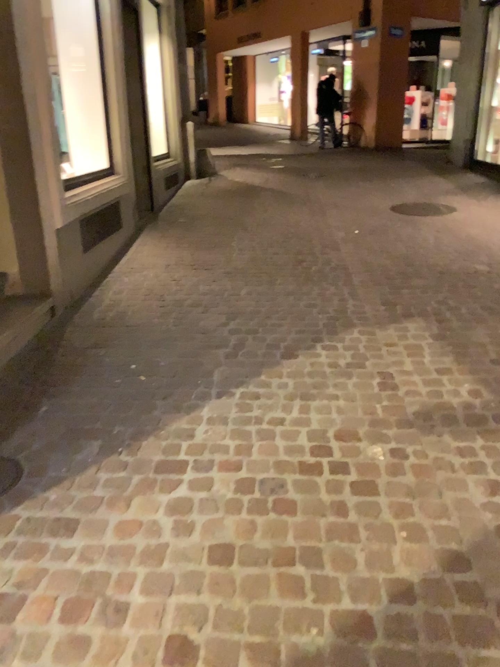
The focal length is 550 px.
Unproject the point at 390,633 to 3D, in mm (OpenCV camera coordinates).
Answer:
(378, 819, 1466)

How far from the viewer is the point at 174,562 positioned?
67.0 inches

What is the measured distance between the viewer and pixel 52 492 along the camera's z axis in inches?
79.1

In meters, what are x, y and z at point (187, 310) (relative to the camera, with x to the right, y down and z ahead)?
(-0.40, -0.11, 3.62)

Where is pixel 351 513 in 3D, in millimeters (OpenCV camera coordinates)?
(352, 641, 1881)

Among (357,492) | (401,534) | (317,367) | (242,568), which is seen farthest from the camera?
(317,367)

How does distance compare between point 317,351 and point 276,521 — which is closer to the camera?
point 276,521

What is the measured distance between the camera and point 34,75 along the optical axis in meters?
3.18

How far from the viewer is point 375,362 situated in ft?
9.55

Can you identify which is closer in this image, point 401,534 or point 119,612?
point 119,612

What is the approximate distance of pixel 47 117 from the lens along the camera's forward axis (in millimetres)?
3312

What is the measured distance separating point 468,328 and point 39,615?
2.69 m

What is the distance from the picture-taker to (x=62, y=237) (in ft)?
11.7

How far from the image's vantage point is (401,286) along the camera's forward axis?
398 centimetres

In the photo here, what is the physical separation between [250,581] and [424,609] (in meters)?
0.50

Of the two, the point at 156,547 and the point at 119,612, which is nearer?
the point at 119,612

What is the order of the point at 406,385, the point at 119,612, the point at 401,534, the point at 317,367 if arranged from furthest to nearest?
1. the point at 317,367
2. the point at 406,385
3. the point at 401,534
4. the point at 119,612

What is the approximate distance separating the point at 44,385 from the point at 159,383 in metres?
0.56

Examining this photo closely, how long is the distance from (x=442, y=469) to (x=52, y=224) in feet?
8.51

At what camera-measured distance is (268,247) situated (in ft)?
16.3

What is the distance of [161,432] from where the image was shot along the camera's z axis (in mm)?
2354

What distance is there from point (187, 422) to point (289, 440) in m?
0.46

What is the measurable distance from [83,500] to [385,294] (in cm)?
258
